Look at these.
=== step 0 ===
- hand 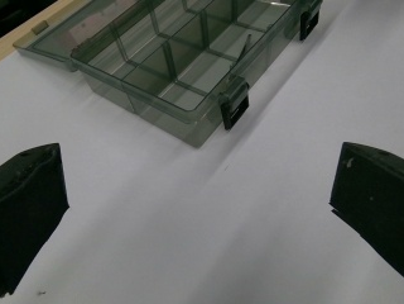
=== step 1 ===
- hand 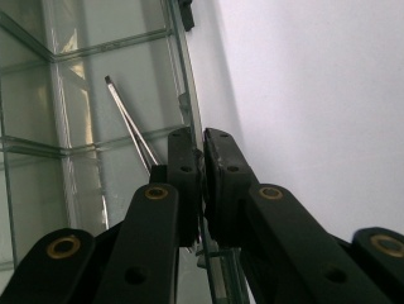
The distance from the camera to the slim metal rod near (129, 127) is 5 inches.
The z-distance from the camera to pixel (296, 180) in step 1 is 5 inches.
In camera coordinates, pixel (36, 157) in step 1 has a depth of 4 inches.
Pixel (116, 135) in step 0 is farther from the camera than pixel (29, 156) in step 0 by 6 inches.
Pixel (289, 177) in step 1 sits 5 inches from the camera.
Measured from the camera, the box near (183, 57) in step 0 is 9 inches away.
